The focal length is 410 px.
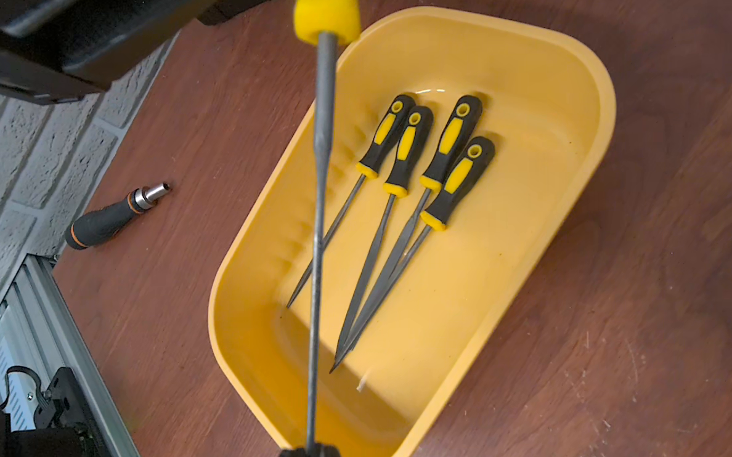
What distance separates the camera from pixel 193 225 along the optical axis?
0.400 meters

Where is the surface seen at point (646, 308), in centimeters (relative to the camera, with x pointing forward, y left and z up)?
(22.9, -13.8, -3.8)

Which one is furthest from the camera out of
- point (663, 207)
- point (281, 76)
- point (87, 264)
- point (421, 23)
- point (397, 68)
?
point (87, 264)

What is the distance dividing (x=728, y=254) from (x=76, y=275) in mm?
592

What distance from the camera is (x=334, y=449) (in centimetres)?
9.3

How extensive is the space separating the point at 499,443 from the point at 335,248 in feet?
0.510

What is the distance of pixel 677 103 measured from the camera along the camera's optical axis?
249 mm

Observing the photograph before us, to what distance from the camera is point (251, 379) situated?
0.249 metres

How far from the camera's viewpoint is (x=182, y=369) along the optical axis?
35.4 cm

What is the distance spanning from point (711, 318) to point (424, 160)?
0.554ft

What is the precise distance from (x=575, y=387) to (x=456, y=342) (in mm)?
62

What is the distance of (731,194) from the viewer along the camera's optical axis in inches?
8.98

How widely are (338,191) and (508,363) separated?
0.160m

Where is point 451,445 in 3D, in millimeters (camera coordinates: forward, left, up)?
(246, -48, -118)

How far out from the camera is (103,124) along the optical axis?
0.514 metres

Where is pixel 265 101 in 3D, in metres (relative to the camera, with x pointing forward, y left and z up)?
(0.398, 0.101, 0.115)

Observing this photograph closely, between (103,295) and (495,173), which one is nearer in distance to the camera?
(495,173)

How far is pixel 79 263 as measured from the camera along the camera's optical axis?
47.7cm

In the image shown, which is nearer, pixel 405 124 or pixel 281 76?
pixel 405 124

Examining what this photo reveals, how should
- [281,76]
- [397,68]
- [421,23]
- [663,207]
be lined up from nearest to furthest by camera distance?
[663,207] → [421,23] → [397,68] → [281,76]

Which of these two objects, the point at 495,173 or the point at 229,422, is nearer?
the point at 495,173

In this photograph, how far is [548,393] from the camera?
23.5cm

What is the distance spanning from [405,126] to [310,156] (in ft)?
0.233
